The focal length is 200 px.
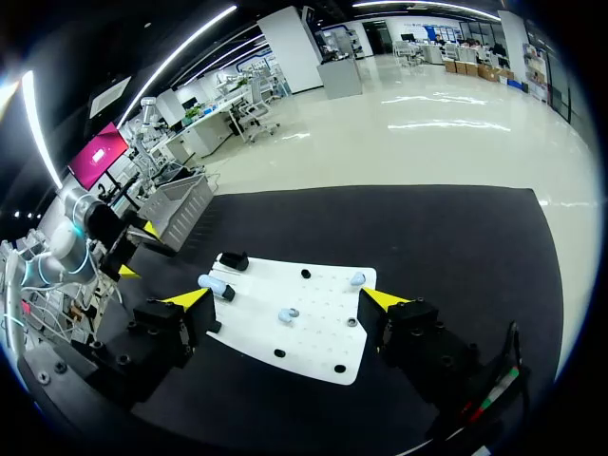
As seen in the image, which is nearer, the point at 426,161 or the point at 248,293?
the point at 248,293

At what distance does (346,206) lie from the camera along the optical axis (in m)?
0.360

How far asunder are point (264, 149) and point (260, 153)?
84 mm

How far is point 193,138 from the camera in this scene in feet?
11.391

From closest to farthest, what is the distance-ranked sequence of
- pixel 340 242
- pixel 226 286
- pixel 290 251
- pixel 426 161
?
pixel 226 286 → pixel 340 242 → pixel 290 251 → pixel 426 161

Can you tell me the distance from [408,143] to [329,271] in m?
1.931

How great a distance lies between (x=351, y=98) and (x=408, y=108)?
1279 mm

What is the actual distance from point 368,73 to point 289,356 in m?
5.825

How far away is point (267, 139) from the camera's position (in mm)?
2972

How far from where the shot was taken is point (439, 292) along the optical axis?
0.199 m

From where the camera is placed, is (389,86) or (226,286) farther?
(389,86)

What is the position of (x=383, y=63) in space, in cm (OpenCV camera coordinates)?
(280.8, -493.4, 429.6)

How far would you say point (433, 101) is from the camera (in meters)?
2.102

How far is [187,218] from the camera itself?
0.499 metres

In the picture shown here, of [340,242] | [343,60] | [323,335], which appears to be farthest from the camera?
[343,60]

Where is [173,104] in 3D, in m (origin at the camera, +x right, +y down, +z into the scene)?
(-3.496, -3.457, 4.369)

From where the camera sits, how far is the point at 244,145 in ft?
10.415

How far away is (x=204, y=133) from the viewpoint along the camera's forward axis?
3.478 meters

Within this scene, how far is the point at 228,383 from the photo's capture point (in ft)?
0.699

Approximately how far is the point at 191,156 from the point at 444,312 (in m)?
5.173

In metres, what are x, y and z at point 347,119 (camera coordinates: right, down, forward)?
(0.757, -1.431, 2.470)

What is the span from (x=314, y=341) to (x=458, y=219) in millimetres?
289

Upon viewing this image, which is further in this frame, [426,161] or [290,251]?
[426,161]
